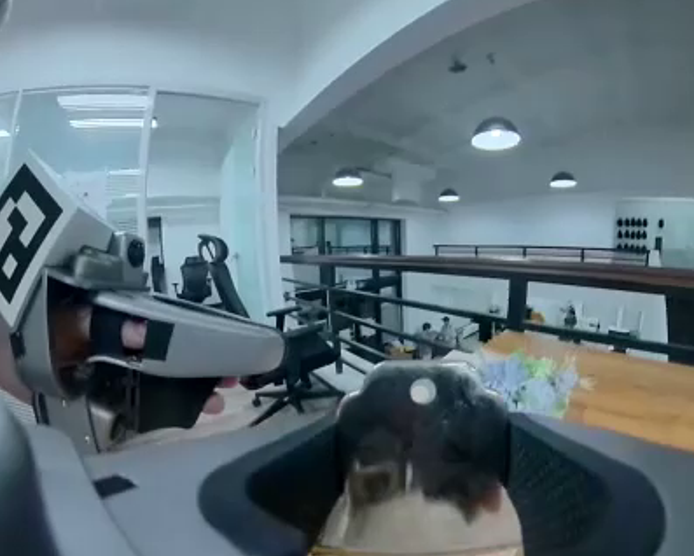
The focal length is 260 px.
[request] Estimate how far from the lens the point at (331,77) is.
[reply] approximately 1.54 m
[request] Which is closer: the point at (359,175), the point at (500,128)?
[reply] the point at (500,128)
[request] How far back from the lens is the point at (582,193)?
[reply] approximately 4.26 m
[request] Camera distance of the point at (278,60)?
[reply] approximately 2.07 m
